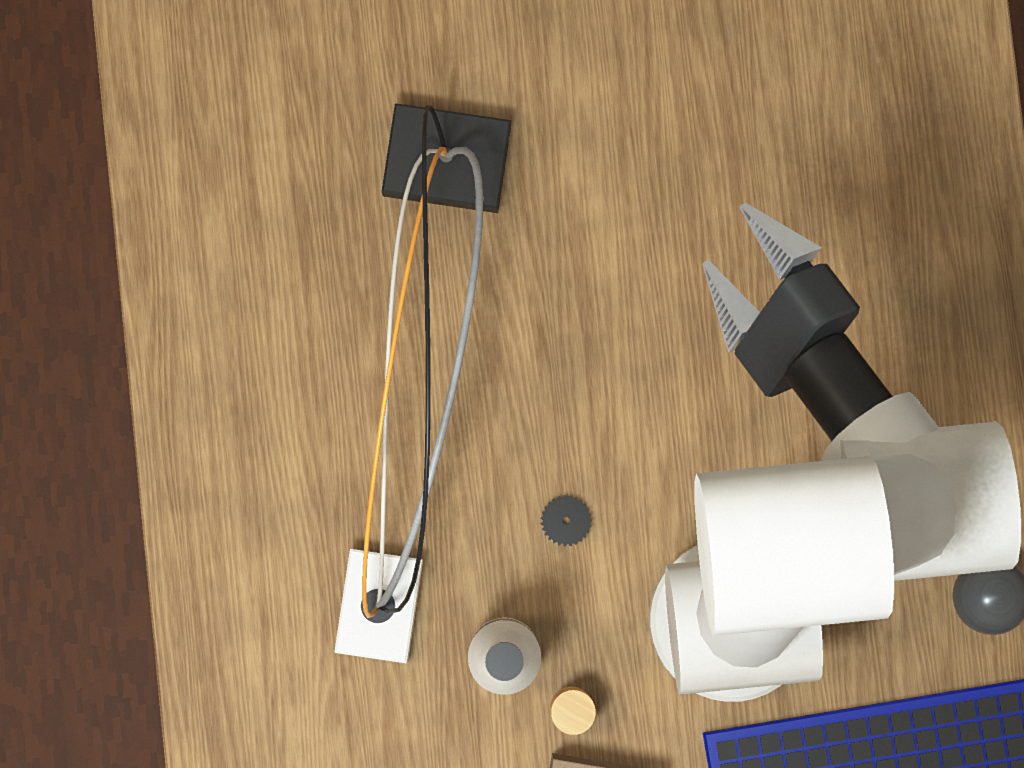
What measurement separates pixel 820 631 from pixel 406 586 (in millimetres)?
369

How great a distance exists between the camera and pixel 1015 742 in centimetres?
221.2

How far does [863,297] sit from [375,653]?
1.732 feet

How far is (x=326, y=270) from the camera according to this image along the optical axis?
2257mm

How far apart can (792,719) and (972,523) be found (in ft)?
1.52

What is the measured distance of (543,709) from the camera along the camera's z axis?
7.317ft

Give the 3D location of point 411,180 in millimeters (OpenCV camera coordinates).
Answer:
(-85, -171, 2164)

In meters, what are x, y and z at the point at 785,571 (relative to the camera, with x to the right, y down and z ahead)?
(0.174, 0.119, 1.635)

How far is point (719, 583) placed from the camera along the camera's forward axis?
1.64m

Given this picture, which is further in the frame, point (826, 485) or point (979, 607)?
point (979, 607)

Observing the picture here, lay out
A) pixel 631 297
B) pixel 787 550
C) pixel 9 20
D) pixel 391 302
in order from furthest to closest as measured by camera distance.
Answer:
1. pixel 9 20
2. pixel 631 297
3. pixel 391 302
4. pixel 787 550

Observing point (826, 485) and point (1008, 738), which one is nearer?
point (826, 485)

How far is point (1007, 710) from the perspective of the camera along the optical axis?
2.21 meters

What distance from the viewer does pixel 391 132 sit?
223.5cm

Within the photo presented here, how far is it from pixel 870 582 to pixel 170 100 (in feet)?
2.96

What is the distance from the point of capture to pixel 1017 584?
2179 millimetres

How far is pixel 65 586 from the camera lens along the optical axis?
3.04 meters
